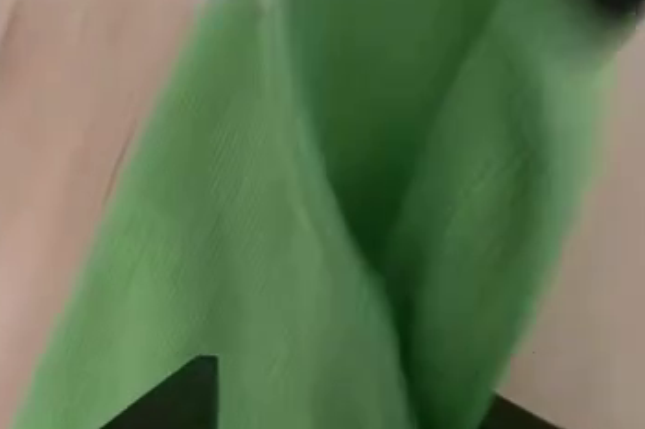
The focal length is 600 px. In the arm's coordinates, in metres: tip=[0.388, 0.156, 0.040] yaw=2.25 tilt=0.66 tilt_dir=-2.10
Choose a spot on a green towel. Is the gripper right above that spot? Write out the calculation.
Green towel: pixel (347, 197)
Where the gripper would land: (353, 390)
Offset right in the image: about 0.000 m
Offset up in the image: about 0.049 m
Image right, in the arm's axes = (cos(yaw), sin(yaw)) = (cos(2.25), sin(2.25)) = (-0.628, 0.778)
Image up, in the arm's axes = (-sin(yaw), cos(yaw)) = (-0.778, -0.628)
Move = offset right * image right + offset up * image up = 0.000 * (-0.628, 0.778) + 0.049 * (-0.778, -0.628) = (-0.038, -0.031) m
Target = tip + move = (0.388, 0.156) + (-0.038, -0.031) = (0.350, 0.125) m
Distance to move = sqrt((-0.038)^2 + (-0.031)^2) = 0.049 m
Lined up (within 0.02 m)? 0.049 >= 0.02, so no
